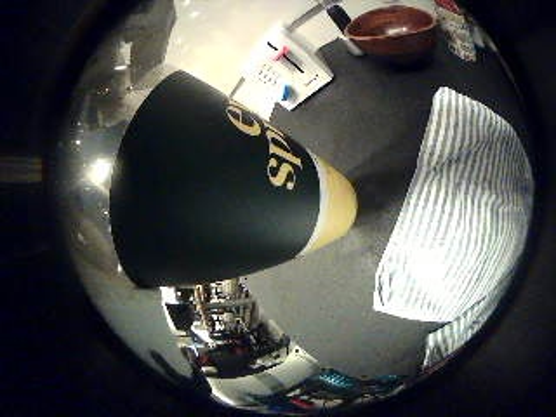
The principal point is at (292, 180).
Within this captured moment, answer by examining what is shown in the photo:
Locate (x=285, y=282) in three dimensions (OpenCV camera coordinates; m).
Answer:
(-0.020, 0.218, 0.220)

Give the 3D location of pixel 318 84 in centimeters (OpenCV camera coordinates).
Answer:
(5.8, -23.0, 28.1)

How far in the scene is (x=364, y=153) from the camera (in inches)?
7.29

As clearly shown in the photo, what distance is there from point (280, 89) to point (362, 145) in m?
0.251

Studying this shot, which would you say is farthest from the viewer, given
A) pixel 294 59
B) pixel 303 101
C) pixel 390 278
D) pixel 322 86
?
pixel 303 101

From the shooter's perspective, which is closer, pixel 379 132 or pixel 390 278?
pixel 390 278

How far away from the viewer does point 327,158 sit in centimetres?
23.6

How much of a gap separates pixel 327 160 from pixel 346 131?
0.064 meters

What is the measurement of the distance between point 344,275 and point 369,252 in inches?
2.00

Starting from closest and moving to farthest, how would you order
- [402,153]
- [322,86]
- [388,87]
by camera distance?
[402,153], [388,87], [322,86]

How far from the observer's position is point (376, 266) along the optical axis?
12.7 cm

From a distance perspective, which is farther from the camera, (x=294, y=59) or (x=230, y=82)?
(x=230, y=82)

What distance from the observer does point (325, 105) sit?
27.7cm

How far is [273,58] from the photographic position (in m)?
0.215

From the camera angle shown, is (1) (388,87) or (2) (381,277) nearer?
(2) (381,277)

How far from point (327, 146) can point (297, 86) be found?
18.4cm

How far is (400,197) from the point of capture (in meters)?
0.132

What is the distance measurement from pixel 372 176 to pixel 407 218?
0.243 ft

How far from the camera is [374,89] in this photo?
7.52 inches

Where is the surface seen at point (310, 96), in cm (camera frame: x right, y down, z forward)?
(4.1, -22.5, 33.1)

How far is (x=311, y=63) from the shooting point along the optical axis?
23.1 cm

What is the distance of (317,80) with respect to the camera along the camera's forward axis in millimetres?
272

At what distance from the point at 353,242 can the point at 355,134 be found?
0.559ft
